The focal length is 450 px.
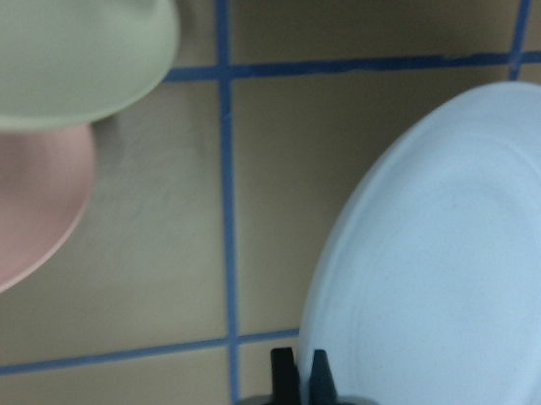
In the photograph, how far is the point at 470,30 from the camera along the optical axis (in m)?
0.362

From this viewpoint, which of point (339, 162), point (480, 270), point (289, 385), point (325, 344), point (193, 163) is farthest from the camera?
point (339, 162)

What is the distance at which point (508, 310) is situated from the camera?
0.228 meters

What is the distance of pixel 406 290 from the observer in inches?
8.18

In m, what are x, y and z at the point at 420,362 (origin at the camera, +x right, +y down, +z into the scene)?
(0.071, 0.076, 0.212)

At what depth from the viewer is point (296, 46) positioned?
1.102ft

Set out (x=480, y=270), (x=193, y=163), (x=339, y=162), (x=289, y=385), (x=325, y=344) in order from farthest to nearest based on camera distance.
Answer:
(x=339, y=162)
(x=193, y=163)
(x=480, y=270)
(x=325, y=344)
(x=289, y=385)

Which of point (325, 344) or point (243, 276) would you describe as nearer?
point (325, 344)

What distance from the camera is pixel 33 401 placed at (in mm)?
372

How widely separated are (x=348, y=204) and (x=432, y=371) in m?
0.101

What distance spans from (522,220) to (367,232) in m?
0.087

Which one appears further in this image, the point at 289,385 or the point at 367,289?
the point at 367,289

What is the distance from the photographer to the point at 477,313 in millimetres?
224

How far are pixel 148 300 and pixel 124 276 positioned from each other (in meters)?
0.029

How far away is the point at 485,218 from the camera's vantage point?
0.716ft

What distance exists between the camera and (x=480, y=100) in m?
0.202

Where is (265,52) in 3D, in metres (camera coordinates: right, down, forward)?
(-0.004, -0.110, 0.332)

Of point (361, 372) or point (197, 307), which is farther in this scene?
point (197, 307)

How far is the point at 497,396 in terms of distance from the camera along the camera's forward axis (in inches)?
9.19

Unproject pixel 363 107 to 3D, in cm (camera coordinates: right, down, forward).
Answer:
(7.3, -7.5, 36.1)

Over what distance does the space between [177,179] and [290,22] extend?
14.2 cm

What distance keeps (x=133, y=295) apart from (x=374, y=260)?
232mm

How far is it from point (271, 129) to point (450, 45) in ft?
0.516
